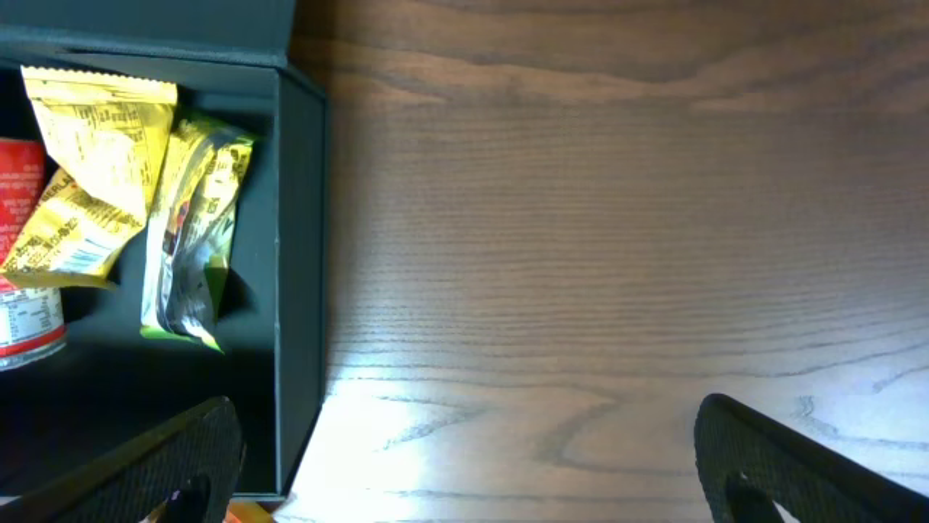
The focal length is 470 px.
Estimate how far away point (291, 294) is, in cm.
20.5
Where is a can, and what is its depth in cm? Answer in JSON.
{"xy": [31, 305], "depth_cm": 21.2}
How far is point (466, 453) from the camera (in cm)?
29.6
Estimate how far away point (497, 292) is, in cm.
27.6
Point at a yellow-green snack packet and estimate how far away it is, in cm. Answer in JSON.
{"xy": [192, 220], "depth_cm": 22.3}
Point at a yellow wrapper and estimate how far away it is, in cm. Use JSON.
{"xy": [105, 114], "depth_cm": 19.9}
